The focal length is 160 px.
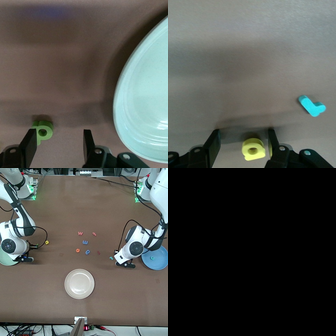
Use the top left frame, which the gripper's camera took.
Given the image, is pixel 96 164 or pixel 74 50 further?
pixel 74 50

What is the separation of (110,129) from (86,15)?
140 mm

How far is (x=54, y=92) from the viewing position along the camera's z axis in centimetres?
16.7

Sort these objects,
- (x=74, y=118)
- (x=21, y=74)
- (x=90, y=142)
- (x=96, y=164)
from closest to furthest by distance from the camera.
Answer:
(x=96, y=164), (x=90, y=142), (x=21, y=74), (x=74, y=118)

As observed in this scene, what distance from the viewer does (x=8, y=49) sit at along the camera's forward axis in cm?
13.9

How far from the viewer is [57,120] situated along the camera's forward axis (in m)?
0.185

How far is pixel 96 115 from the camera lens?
0.189m

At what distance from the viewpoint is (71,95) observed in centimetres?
17.1

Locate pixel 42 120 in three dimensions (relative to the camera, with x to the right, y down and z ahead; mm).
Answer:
(-50, 44, 183)

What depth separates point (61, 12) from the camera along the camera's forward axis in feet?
0.432

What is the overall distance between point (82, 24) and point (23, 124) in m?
0.132

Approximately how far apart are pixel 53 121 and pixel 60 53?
0.084m

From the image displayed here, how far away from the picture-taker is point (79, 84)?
6.54 inches

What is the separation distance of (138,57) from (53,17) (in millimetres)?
83

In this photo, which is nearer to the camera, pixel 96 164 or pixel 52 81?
pixel 96 164

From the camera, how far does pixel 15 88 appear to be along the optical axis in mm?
159

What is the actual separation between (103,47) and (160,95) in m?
0.089

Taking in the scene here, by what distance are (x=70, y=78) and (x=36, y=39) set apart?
0.052 m

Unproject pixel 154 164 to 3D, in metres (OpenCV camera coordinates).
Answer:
(0.108, 0.125, 0.250)

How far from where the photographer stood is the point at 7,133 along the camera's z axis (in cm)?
18.5

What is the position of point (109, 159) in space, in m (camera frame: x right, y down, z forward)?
(0.018, 0.054, 0.115)

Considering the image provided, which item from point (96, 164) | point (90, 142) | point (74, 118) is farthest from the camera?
point (74, 118)

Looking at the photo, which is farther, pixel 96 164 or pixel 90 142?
pixel 90 142
